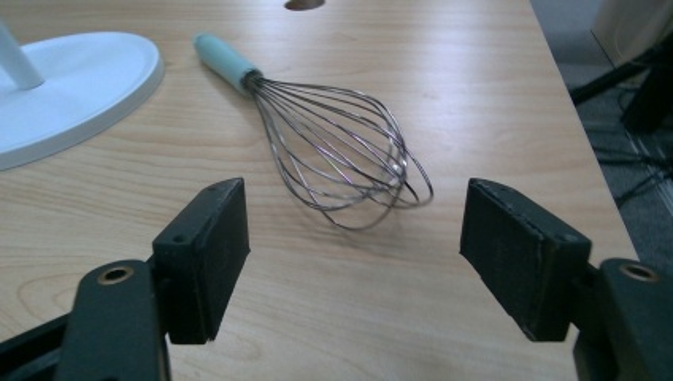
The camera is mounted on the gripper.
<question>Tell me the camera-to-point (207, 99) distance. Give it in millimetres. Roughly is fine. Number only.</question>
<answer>273</answer>
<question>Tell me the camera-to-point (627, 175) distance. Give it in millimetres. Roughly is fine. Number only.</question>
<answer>1121</answer>
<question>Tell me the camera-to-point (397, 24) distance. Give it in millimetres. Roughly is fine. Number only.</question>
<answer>348</answer>
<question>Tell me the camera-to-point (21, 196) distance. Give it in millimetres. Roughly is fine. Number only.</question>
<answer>210</answer>
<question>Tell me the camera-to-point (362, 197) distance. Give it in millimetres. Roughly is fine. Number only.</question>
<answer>182</answer>
